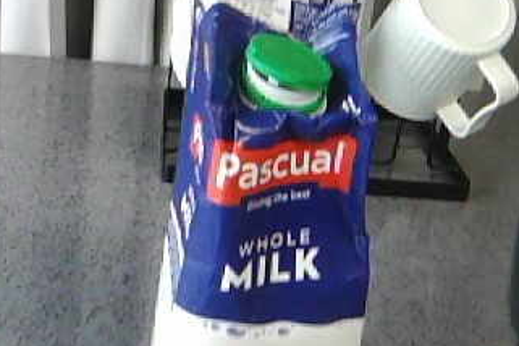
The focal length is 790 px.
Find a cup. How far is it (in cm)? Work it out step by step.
Location: (447, 25)
Edges: (388, 6), (518, 92)
Size in pixels = sqrt((518 - 388)^2 + (92 - 6)^2) = 156 px
Actual size ≈ 10.0 cm
Depth = focal length * actual size / size in pixels = 790 * 10.0 / 156 = 50.6 cm
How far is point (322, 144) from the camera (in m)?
0.263
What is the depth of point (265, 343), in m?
0.274
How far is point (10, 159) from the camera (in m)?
0.558
